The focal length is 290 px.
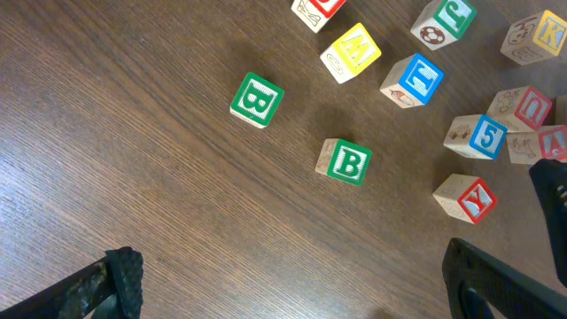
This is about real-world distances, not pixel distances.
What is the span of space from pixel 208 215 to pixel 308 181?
3.46 inches

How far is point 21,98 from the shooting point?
20.5cm

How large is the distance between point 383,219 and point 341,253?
0.049m

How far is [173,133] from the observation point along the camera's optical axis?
0.739 ft

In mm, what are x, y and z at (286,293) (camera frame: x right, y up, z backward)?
(2, -116, -250)

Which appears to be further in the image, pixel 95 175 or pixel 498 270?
pixel 95 175

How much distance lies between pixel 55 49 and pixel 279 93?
0.166 metres

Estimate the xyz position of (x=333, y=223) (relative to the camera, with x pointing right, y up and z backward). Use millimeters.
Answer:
(43, -56, -253)

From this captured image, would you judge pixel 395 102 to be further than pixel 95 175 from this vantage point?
Yes

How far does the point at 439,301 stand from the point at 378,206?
0.118 metres

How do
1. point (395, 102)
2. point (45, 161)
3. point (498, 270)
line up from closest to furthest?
point (498, 270)
point (45, 161)
point (395, 102)

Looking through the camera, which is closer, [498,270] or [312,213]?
[498,270]

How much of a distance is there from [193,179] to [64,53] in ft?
0.429

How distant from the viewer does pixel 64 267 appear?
0.217 m

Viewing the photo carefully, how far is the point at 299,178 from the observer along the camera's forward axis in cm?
24.6

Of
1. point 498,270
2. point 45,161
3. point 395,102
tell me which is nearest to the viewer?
point 498,270

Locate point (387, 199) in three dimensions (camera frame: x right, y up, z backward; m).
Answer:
(0.094, -0.036, -0.261)

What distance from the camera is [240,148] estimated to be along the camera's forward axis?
0.772ft

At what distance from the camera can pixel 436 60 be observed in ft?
0.858

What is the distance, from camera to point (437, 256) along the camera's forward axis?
0.274m

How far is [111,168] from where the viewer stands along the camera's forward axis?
0.717 ft

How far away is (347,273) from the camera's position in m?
0.259
